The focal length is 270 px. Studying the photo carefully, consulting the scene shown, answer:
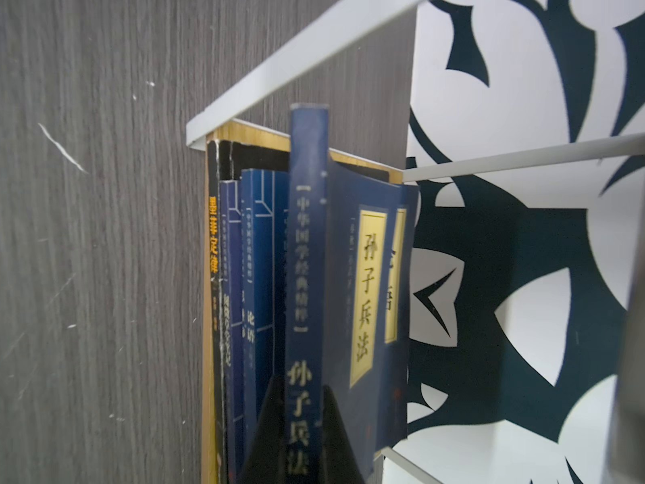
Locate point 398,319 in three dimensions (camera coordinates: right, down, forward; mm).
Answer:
(52, 51, 190)

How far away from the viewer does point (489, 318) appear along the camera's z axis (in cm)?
33.5

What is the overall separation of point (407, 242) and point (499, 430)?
0.296 meters

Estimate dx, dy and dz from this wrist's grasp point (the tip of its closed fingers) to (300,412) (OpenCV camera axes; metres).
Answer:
(-0.001, -0.013, -0.029)

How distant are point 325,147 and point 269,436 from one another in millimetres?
65

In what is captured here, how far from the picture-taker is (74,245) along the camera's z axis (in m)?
0.134

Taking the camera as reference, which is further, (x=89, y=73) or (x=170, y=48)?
(x=170, y=48)

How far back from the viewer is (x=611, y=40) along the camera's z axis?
262 millimetres

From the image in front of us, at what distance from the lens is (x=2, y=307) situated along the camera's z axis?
0.118 meters

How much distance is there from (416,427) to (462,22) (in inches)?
20.12

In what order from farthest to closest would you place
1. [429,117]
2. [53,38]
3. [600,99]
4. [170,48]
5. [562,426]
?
[429,117]
[562,426]
[600,99]
[170,48]
[53,38]

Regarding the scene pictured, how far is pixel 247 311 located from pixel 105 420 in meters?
0.113

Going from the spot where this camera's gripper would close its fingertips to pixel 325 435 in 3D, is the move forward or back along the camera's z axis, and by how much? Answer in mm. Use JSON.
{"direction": "back", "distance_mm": 29}

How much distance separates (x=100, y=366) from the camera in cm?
14.6

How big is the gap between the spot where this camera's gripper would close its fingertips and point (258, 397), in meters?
0.045

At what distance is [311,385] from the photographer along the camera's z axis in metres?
0.064

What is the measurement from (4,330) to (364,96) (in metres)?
0.311

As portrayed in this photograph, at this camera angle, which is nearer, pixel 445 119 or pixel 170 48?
pixel 170 48

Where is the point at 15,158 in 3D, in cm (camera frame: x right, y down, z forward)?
(-13.9, -3.6, 11.8)

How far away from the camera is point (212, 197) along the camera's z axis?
13.8 centimetres

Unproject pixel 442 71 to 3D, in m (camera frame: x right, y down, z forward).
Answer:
(0.156, -0.207, 0.361)

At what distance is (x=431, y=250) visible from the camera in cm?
37.7

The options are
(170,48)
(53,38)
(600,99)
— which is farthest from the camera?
(600,99)

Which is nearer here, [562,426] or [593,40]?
[593,40]

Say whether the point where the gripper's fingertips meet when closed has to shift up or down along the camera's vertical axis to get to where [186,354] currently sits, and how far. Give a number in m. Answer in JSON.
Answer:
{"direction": "down", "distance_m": 0.020}

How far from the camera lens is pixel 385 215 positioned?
0.526 ft

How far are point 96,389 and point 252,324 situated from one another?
0.105 m
